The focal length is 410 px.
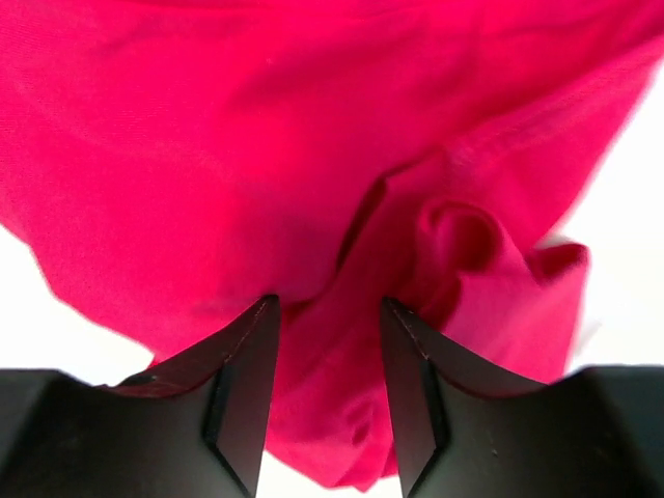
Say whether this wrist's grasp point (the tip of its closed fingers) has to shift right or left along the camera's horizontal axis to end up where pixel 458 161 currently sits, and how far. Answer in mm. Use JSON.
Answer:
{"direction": "right", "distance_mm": 42}

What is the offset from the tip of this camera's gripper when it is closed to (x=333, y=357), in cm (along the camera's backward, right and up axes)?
(-1.0, 0.2, -2.2)

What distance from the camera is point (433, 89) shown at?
0.129 meters

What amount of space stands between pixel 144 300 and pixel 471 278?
11.3 centimetres

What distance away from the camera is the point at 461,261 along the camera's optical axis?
0.449 feet

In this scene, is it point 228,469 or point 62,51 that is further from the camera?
point 62,51

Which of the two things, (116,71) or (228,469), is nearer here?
(228,469)

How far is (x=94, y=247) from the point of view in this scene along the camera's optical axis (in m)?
0.138

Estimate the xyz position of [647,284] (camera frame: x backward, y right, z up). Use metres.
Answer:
(-0.205, 0.162, -0.019)

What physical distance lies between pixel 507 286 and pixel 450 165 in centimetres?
4.5

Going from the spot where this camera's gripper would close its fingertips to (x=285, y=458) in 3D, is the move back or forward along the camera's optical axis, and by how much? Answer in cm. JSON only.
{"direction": "forward", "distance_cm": 4.2}

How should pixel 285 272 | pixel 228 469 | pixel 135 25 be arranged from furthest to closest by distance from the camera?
1. pixel 285 272
2. pixel 135 25
3. pixel 228 469

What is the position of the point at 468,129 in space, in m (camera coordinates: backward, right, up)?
(-0.131, 0.045, 0.038)

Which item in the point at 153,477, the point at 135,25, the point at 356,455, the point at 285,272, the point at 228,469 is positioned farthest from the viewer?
the point at 356,455

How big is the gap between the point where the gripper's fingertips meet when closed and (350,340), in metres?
0.019

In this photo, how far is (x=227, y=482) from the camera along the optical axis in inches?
3.26

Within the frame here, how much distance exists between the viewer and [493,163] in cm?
13.5

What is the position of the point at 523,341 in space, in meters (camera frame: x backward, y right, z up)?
(-0.159, 0.077, -0.037)

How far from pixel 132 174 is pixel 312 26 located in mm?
73

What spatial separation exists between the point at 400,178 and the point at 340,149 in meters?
0.022

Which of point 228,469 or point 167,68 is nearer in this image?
point 228,469

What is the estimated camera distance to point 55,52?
0.384ft

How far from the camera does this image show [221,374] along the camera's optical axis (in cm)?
8.0

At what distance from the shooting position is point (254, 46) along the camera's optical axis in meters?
0.120

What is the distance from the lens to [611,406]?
0.105 feet

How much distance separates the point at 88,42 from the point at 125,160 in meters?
0.034

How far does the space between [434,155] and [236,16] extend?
0.072 metres
